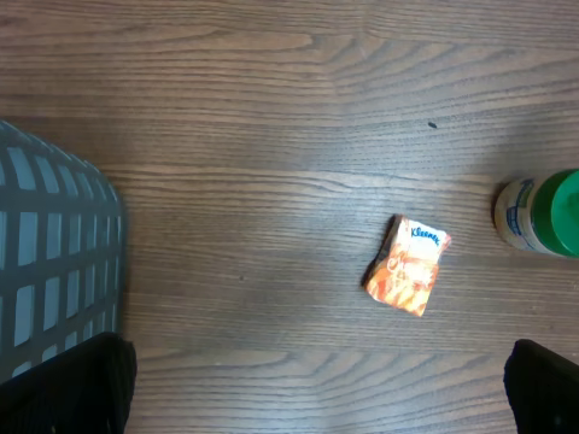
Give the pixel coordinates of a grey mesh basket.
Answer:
(15, 246)

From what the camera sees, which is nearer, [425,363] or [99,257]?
[99,257]

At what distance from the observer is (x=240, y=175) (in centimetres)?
35.4

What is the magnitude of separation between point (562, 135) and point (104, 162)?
1.370ft

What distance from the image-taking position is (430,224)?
349 mm

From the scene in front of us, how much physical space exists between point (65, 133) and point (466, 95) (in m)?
0.36

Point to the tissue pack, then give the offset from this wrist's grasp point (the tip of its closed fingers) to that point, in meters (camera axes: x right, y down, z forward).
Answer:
(409, 265), offset (0.093, 0.006, 0.223)

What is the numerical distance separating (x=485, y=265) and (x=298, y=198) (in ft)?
0.60

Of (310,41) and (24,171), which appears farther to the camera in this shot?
(310,41)

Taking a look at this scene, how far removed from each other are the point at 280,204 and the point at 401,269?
4.68 inches

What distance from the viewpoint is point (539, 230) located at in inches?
10.91

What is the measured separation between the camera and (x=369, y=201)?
350 mm

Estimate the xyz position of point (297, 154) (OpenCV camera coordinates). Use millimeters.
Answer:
(8, -55, 352)

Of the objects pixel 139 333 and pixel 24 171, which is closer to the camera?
pixel 24 171

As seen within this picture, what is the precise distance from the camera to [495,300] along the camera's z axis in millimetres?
347

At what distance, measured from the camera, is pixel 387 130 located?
34.9cm

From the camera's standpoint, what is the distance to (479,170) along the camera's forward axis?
34.7cm

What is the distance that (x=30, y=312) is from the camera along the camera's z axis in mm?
195

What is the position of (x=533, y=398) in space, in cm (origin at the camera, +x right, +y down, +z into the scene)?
(5.3, 3.9, 8.0)

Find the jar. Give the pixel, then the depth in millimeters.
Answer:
[569, 213], 262 millimeters
